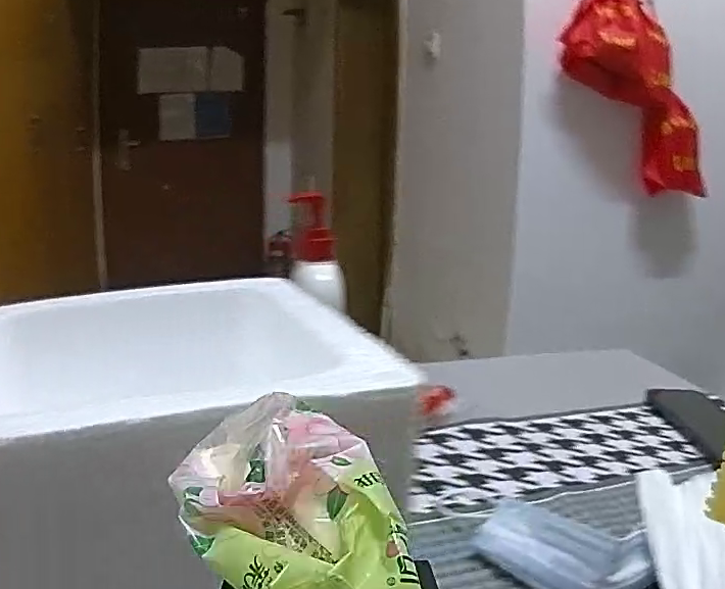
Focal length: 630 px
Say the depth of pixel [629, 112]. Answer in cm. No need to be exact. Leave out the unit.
156
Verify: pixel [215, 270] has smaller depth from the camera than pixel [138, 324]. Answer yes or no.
no
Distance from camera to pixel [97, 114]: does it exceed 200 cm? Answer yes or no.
yes
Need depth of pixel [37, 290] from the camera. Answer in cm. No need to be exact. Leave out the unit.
183
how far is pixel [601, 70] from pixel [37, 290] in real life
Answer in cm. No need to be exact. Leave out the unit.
176
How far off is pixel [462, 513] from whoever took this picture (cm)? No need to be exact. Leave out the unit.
40
